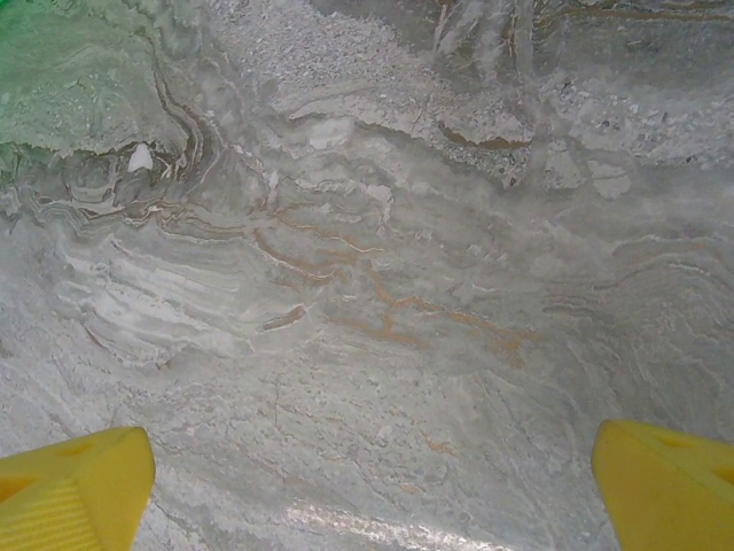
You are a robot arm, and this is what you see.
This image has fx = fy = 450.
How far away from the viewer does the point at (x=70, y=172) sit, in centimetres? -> Approximately 30.1 centimetres
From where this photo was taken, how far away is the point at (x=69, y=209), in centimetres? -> Approximately 29.6 centimetres
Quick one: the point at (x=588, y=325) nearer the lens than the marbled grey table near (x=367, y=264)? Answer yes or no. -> Yes
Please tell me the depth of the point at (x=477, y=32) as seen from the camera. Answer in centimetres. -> Approximately 19.3 centimetres
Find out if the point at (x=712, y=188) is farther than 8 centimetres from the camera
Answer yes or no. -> Yes
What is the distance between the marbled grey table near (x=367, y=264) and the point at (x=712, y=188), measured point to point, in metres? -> Approximately 0.129 metres
